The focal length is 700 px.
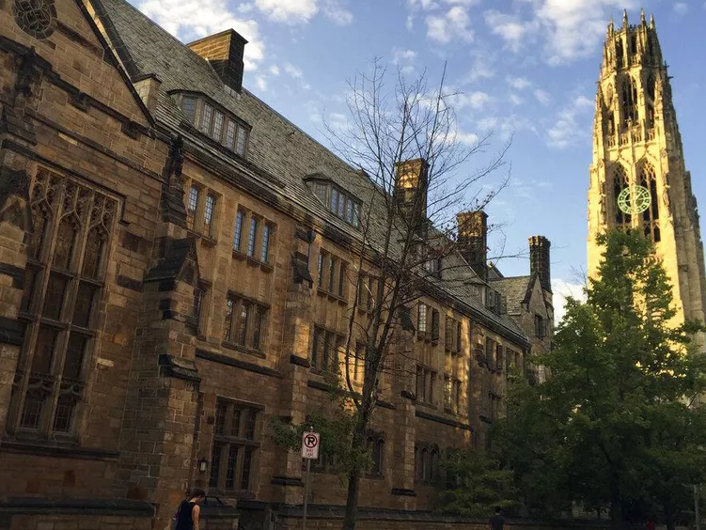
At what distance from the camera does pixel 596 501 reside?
28.0m

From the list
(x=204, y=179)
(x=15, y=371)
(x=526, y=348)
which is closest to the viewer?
(x=15, y=371)

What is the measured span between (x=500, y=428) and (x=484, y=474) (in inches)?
202

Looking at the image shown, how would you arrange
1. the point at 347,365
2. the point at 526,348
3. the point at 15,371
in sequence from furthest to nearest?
1. the point at 526,348
2. the point at 347,365
3. the point at 15,371

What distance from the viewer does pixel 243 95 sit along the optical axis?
28.5 metres

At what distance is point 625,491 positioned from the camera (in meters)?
25.9

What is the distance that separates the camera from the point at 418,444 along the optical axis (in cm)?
2953

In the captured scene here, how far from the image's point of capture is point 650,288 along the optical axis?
28948 millimetres

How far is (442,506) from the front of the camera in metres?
29.4

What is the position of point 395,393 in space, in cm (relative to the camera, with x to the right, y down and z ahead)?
(166, 505, 2746)

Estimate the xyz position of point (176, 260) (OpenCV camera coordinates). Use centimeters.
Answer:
(-427, -10, 1684)

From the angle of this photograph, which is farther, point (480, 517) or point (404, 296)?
point (480, 517)

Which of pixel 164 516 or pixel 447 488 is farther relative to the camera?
pixel 447 488

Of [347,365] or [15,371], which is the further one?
[347,365]

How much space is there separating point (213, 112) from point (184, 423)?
10.4m

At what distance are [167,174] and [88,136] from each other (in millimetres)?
2391

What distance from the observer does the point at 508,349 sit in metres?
40.0

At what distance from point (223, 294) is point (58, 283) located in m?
5.39

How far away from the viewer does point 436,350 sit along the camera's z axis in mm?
32045

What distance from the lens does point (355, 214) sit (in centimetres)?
2865

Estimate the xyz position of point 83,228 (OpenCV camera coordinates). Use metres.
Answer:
(-6.14, -0.82, 15.85)

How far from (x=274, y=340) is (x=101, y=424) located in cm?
687

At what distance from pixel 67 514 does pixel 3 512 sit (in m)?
1.20
